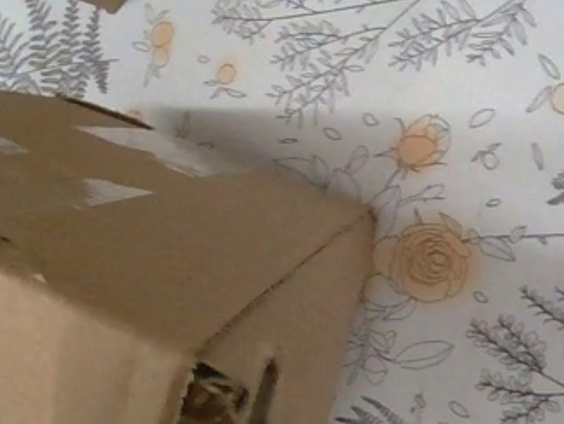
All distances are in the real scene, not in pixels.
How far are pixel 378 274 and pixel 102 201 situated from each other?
0.12 metres

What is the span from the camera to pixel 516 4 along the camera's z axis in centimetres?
21.4

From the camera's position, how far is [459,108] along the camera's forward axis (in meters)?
0.22

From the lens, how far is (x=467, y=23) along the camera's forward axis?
222 mm

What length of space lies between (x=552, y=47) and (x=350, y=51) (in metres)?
0.07

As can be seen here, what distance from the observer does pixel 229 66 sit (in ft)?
0.91

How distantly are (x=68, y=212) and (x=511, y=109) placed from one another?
147mm

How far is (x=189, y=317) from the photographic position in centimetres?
9.0

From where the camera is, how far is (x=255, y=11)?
27.2 centimetres

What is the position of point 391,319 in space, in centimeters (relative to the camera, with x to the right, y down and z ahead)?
(3.7, 3.7, 23.0)

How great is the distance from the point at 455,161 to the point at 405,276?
41 mm

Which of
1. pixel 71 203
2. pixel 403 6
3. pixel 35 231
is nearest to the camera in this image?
pixel 35 231

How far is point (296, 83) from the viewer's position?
258 mm

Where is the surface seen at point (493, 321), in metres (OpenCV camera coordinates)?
(0.066, 0.034, 0.210)

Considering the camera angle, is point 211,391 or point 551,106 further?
point 551,106

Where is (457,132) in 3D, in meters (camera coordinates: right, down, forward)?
(0.057, -0.026, 0.221)

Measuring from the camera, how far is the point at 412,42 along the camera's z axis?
0.23 meters

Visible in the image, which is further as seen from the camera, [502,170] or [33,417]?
[502,170]

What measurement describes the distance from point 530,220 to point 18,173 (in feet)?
0.48

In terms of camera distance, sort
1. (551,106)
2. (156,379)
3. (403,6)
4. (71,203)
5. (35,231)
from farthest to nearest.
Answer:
(403,6) → (551,106) → (71,203) → (35,231) → (156,379)

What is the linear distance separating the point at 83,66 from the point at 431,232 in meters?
0.19

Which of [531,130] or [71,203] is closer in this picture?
[71,203]

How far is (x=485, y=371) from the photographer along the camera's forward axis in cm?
21.1
